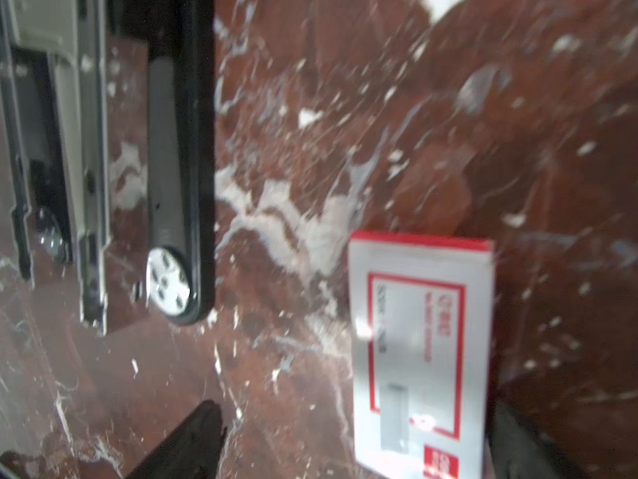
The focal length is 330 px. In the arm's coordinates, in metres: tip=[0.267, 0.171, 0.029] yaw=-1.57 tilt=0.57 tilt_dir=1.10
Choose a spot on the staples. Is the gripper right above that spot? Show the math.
Staples: at (423, 363)
Where the gripper would land: (366, 390)
Gap right in the picture ~ 0.017 m
Gap up in the picture ~ 0.015 m
Picture right, in the arm's axes = (cos(yaw), sin(yaw)) = (cos(-1.57), sin(-1.57)) = (0.001, -1.000)
Picture up, in the arm's axes = (-sin(yaw), cos(yaw)) = (1.000, 0.001)
Move = gap right * picture right + gap up * picture up = 0.017 * (0.001, -1.000) + 0.015 * (1.000, 0.001) = (0.015, -0.017) m
Target = tip + move = (0.267, 0.171) + (0.015, -0.017) = (0.282, 0.154) m
Length of the move = sqrt(0.015**2 + (-0.017)**2) = 0.023 m
Lined up (within 0.02 m)? 0.023 >= 0.02, so no
